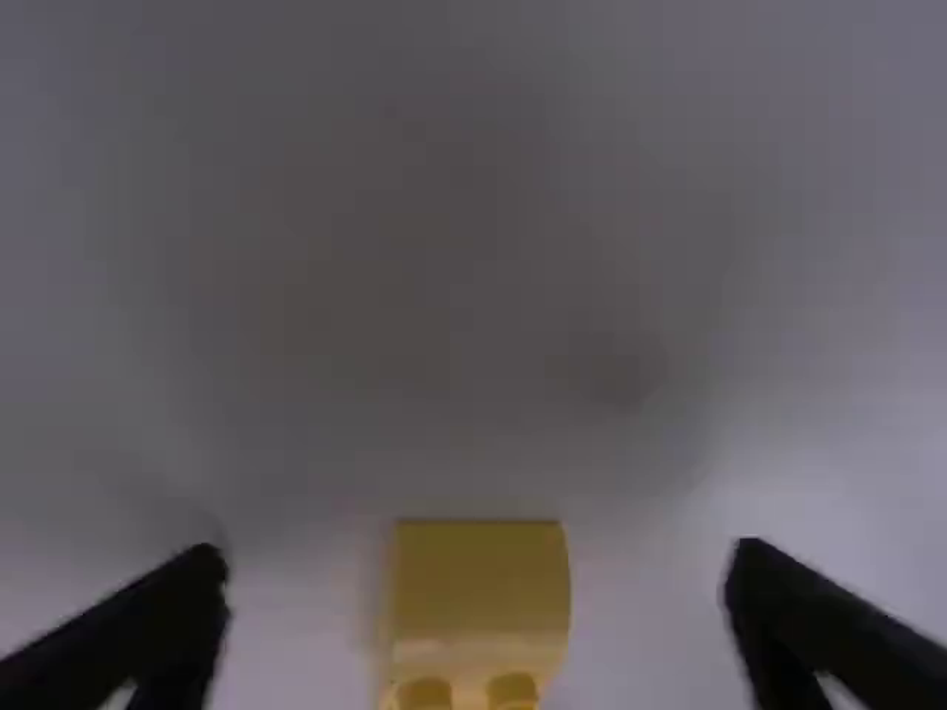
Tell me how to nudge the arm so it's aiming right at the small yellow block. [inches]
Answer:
Left 0.0 in, then down 0.3 in.
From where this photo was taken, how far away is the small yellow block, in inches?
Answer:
3.9 in.
